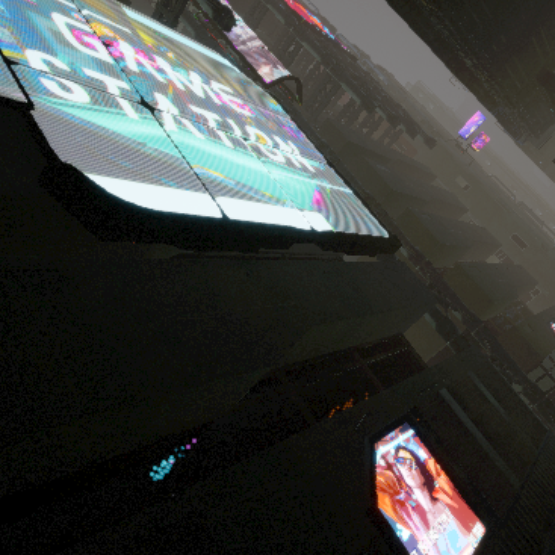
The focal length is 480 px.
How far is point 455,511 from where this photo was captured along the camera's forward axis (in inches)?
269

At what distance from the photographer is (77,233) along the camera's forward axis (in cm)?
718

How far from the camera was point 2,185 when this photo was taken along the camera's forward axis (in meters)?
6.11

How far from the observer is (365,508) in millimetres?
5782

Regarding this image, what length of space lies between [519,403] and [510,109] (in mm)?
15733

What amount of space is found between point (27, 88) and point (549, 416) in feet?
50.4

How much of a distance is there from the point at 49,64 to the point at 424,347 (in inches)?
595

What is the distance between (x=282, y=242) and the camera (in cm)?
918

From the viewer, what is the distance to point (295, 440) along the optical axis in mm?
5932

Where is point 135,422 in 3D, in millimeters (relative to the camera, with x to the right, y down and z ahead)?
(-1538, 1607, 5457)

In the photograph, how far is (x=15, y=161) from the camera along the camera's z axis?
657 centimetres

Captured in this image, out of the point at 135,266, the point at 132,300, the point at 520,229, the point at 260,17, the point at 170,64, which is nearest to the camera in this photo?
the point at 132,300

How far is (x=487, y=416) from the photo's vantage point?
965 centimetres

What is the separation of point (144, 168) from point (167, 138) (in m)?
1.49

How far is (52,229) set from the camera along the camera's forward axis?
22.5 ft

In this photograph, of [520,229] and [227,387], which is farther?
[520,229]

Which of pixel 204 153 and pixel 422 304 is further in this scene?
pixel 422 304

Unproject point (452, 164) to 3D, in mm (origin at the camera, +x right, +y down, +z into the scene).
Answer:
(13295, -8503, 35581)

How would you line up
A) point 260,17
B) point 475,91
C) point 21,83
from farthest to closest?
1. point 260,17
2. point 475,91
3. point 21,83

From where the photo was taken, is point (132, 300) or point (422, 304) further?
point (422, 304)

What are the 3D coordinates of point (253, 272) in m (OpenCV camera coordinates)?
(-0.37, -0.06, 8.07)

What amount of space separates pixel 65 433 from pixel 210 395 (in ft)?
6.37

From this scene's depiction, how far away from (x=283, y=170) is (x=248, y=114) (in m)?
2.41
